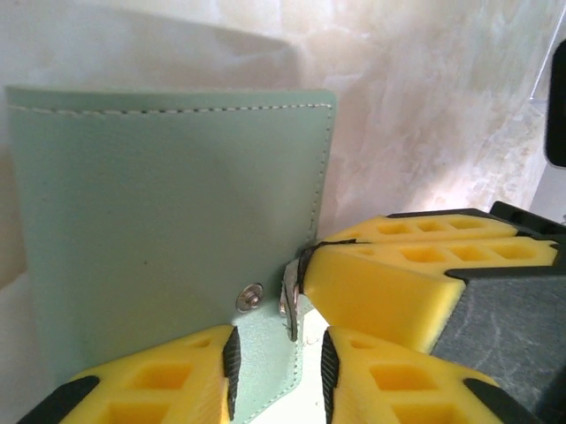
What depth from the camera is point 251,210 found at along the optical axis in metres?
0.08

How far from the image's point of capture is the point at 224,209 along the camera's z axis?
0.250 ft

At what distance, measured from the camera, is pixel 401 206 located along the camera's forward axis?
0.18 meters

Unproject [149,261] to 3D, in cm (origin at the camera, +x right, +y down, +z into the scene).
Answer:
(-2.5, 0.9, 6.8)

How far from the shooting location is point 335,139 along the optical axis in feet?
0.40

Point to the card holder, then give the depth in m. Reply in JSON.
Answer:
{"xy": [168, 221], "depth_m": 0.068}

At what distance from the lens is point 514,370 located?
0.08m

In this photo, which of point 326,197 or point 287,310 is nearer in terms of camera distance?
point 287,310

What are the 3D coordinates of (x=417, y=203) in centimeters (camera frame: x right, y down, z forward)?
(7.8, -0.6, 19.2)

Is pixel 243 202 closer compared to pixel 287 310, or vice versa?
pixel 243 202

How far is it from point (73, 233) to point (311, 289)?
64 mm

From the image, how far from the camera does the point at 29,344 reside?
0.07 m

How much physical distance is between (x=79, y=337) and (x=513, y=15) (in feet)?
0.86

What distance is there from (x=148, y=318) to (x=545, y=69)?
366 mm

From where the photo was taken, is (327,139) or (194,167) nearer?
(194,167)

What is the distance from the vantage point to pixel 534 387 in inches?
3.31

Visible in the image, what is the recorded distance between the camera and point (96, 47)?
6.2 cm

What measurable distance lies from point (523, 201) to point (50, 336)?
1.691 ft
